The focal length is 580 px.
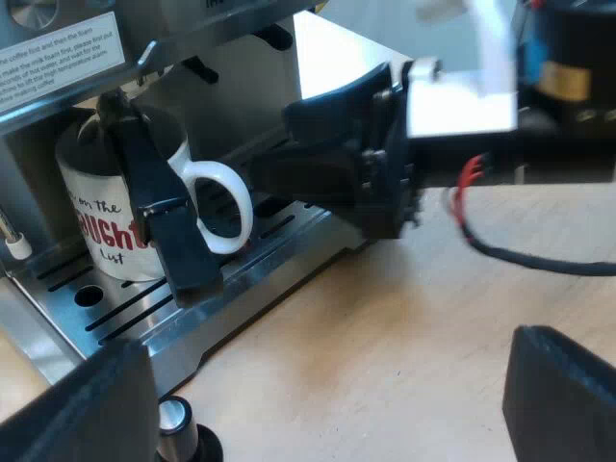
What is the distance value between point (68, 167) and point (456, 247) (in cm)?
32.7

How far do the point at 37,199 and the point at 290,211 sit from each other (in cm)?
18.3

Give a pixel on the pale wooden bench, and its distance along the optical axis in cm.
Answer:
(385, 327), 45.8 cm

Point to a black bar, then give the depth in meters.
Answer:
[160, 222], 0.257 meters

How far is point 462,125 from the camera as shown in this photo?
0.287 metres

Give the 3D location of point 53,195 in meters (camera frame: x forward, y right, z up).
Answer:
(0.395, -0.176, 0.034)

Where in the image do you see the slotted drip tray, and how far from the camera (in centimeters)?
(260, 259), 43.4 centimeters

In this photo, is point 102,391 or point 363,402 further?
point 363,402

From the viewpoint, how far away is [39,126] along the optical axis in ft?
1.180

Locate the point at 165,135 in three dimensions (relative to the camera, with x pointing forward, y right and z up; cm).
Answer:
(38.4, -9.9, 7.3)

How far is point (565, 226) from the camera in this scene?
547mm

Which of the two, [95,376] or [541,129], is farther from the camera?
[541,129]

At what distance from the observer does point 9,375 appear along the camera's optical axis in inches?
16.58

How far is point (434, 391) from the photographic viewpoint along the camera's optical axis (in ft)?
1.378

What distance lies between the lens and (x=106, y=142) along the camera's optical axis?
0.303m

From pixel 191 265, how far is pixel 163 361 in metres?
0.164

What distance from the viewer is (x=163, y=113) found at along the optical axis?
0.396 meters

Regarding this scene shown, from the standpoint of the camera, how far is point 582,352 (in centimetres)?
10.2

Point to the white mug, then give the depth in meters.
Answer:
(88,178), 0.348 meters

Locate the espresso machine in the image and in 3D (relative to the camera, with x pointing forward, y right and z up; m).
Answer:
(232, 88), at (0.474, -0.067, 0.128)

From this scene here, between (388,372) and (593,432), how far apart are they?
1.142 ft

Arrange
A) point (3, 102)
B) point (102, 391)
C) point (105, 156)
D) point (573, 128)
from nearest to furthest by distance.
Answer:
point (102, 391), point (3, 102), point (573, 128), point (105, 156)
